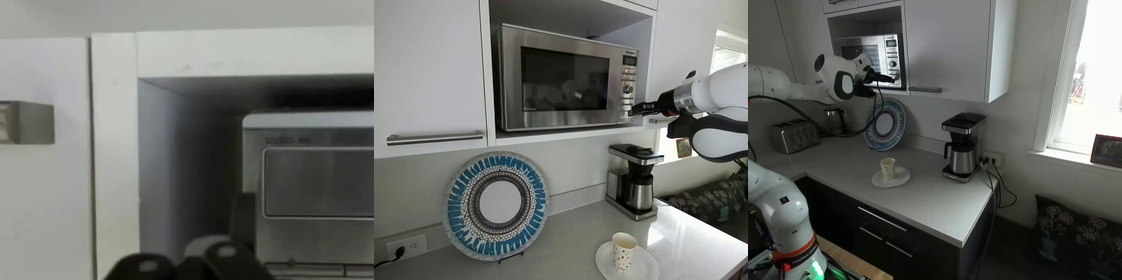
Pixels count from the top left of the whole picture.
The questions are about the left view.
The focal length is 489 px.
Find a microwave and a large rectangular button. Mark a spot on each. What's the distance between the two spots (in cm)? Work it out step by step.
Microwave: at (348, 233), depth ~ 20.5 cm
Large rectangular button: at (345, 183), depth ~ 20.5 cm
Difference in the image plane ~ 2.1 cm
Depth difference = 20.5 - 20.5 = 0.0 cm
Straight-line distance = sqrt(difference in the image plane**2 + depth difference**2) = sqrt(2.1**2 + 0.0**2) = 2.1 cm
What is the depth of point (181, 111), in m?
0.286
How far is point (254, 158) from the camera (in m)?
0.207
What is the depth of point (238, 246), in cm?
12.3
